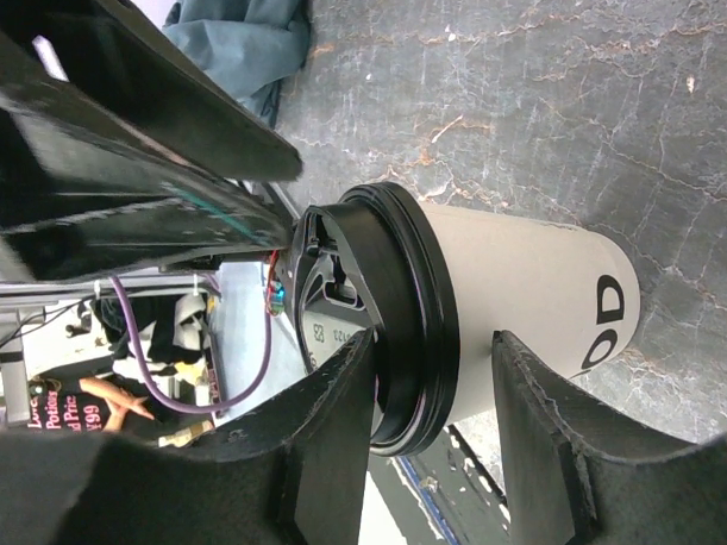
claw tip to the black lid near [367, 275] distance: 2.8 cm
